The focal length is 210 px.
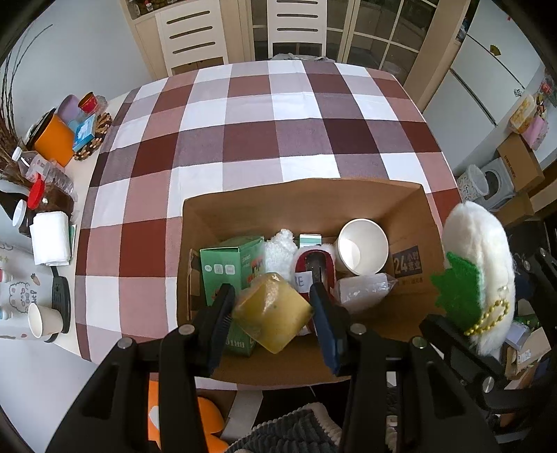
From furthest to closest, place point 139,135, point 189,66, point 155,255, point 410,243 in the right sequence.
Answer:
point 189,66 → point 139,135 → point 155,255 → point 410,243

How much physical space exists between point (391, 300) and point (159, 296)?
0.35 metres

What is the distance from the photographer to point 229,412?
499mm

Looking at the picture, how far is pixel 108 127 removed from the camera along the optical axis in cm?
42.6

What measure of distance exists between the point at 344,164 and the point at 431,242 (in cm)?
25.3

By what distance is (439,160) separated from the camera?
394 millimetres

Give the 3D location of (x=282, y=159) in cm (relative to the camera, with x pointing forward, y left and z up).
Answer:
(38.1, -1.8, 13.6)

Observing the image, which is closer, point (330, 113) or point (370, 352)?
point (370, 352)

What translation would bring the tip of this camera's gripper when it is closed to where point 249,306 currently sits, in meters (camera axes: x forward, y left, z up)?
(-0.022, 0.012, -0.004)

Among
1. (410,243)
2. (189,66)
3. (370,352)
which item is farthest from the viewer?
(189,66)

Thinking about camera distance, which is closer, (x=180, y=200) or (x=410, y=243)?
(x=410, y=243)

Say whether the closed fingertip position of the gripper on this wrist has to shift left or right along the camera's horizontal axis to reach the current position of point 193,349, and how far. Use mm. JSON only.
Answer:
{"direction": "left", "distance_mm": 31}

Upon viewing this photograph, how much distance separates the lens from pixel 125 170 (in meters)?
0.38

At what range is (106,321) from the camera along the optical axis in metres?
0.29

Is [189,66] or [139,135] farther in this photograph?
[189,66]

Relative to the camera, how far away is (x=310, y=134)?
40.1 centimetres

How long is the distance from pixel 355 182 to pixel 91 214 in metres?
0.52

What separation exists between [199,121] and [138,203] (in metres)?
0.23

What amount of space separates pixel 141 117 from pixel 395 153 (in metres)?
0.64

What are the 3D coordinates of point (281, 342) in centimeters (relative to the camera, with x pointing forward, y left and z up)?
(10.7, -0.4, -6.0)

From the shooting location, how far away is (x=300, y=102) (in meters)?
0.43

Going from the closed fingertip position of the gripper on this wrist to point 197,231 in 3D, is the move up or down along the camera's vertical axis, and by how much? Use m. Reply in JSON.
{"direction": "up", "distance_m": 0.036}

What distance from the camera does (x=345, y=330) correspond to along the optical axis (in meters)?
0.08

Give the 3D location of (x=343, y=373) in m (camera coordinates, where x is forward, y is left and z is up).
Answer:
(0.069, -0.028, -0.056)

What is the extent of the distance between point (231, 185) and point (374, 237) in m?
0.25

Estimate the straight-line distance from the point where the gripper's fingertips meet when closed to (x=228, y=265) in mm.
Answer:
66

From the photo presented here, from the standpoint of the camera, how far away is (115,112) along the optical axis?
45.8 cm
